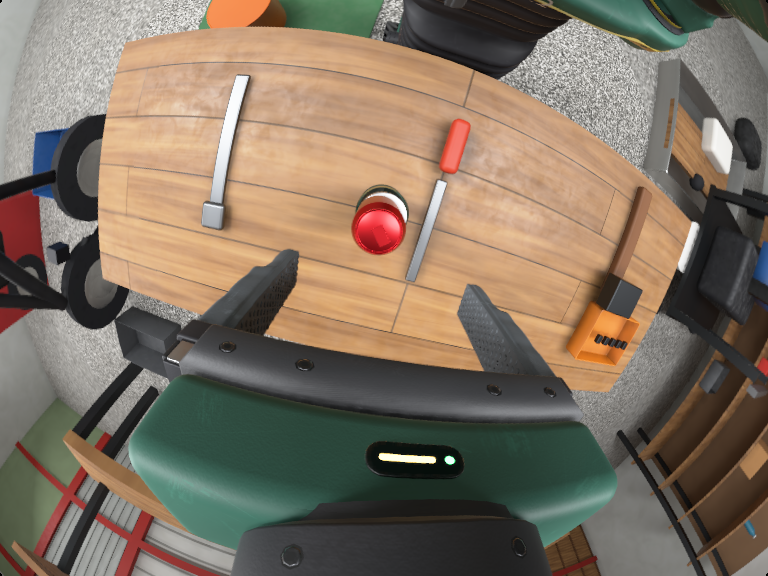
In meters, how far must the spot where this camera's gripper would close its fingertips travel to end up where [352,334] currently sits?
0.50

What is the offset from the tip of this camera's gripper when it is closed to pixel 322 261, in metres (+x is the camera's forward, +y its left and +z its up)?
(0.412, 0.128, 0.053)

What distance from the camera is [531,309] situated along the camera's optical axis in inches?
25.88

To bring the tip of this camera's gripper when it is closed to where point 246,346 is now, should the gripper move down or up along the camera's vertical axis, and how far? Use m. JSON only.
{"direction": "down", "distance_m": 0.018}

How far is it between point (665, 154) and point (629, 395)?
2381mm

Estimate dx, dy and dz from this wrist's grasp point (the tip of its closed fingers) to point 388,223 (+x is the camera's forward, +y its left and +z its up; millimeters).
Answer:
(139, -7, 71)

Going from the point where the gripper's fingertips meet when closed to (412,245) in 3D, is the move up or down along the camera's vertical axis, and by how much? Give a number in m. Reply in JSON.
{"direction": "up", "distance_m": 0.085}

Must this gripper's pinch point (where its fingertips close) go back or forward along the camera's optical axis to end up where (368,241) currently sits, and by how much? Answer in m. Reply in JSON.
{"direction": "forward", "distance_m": 0.147}

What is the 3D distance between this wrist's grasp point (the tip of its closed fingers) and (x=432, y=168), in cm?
42.3

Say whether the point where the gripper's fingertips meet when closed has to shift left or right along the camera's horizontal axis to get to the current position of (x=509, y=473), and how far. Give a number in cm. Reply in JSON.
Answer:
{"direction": "right", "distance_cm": 2.7}

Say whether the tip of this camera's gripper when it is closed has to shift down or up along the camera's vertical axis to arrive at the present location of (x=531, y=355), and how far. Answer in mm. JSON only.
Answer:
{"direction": "down", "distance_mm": 32}

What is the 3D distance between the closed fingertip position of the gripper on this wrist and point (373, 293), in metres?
0.45

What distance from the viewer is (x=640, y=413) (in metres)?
2.29

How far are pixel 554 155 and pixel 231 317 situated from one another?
668 mm

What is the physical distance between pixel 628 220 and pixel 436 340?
24.29 inches

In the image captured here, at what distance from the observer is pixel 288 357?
2.66 inches

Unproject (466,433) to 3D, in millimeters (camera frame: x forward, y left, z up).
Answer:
(55, -18, -31)

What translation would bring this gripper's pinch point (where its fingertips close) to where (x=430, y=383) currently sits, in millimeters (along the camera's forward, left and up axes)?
(-116, -13, -27)

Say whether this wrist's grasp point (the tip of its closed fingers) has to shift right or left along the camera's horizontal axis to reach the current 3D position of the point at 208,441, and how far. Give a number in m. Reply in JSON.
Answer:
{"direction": "left", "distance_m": 0.029}

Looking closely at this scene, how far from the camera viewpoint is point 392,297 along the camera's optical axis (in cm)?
63.5
